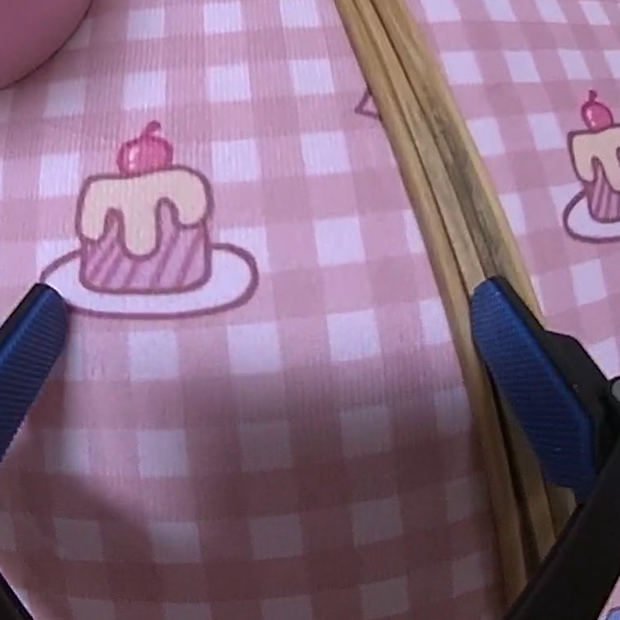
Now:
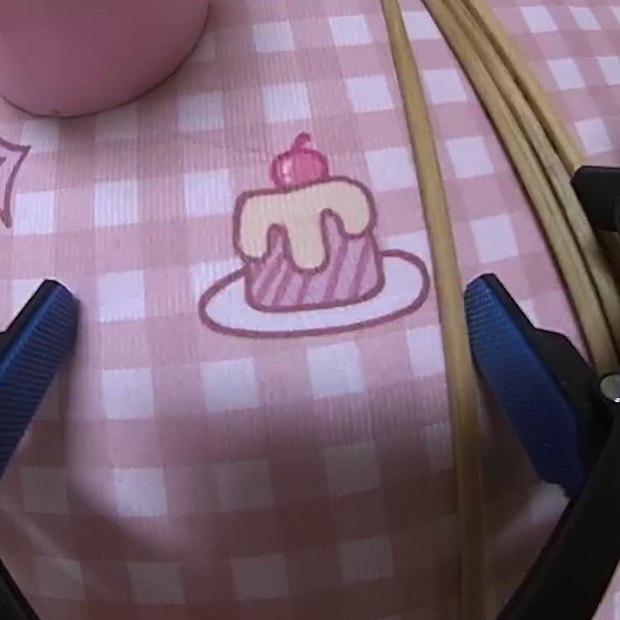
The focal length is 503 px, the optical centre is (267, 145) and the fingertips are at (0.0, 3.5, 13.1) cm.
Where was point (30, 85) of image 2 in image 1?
out of view
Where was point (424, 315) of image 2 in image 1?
[248, 312]
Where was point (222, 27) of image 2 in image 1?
[101, 13]
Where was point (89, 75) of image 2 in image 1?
out of view
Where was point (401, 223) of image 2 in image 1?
[237, 217]
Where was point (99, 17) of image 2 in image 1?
out of view
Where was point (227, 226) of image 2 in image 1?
[71, 208]
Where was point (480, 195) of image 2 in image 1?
[329, 194]
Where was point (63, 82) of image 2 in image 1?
out of view
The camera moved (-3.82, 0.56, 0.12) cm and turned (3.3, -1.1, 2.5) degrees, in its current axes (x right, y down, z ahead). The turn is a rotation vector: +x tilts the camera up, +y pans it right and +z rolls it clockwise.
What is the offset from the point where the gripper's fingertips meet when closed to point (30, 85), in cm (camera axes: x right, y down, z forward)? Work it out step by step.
Match in image 1: out of view, so can't triangulate
Estimated depth ~ 12.5 cm
Right of the camera ~ -6.4 cm
Down from the camera ~ -1.6 cm
From the fingertips = (right, down, depth) - fingertips = (-6.4, -1.6, 12.5) - (0.0, 3.5, 13.1) = (-6.4, -5.1, -0.6) cm
Between the fingers? no
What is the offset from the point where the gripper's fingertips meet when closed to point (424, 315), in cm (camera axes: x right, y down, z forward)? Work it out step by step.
Match in image 1: (248, 312)
Lens distortion: significant, but it mostly cancels in the depth
Corrected for the turn = (248, 312) rotated by (-3.3, 1.1, -2.5) degrees = (265, 345)
Parallax in x = 265 - 424 = -159 px
Pixels from centre = 265 - 267 = -2 px
Depth = (focal length * move right - pixels from centre * move ahead) / parallax = (503 * (-3.82) - (-2) * 0.12) / (-159) = (-1921.46 - (-0.24)) / (-159) = -1921.22 / (-159) = 12.1 cm
Right of the camera ~ 4.1 cm
Down from the camera ~ 4.4 cm
From the fingertips = (right, down, depth) - fingertips = (4.1, 4.4, 12.1) - (0.0, 3.5, 13.1) = (4.1, 0.9, -1.0) cm
Between the fingers? maybe
